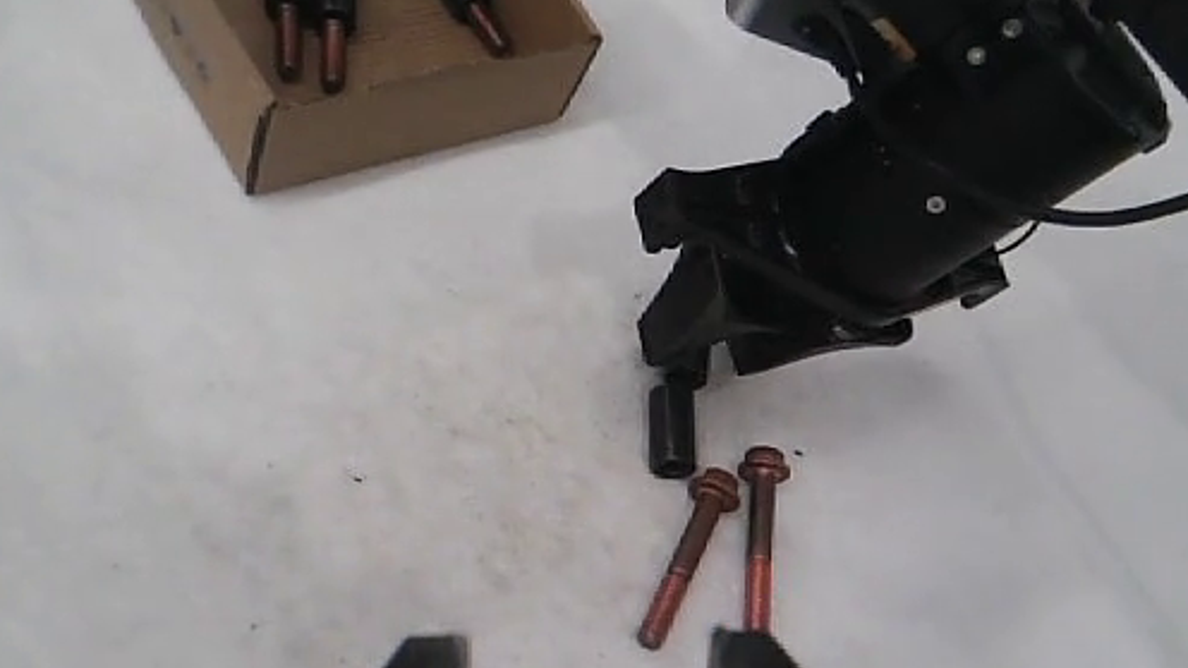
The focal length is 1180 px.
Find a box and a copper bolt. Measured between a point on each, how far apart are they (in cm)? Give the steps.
Box: at (425, 96), depth ≈ 44.8 cm
Copper bolt: at (712, 492), depth ≈ 44.4 cm
Offset across the image ≈ 18.5 cm
Depth offset = 44.8 - 44.4 = 0.4 cm
Distance = √(offset across the image² + depth offset²) = √(18.5² + 0.4²) = 18.5 cm
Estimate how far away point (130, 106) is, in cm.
44.4
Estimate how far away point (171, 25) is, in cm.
44.3
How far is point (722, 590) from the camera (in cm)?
43.8
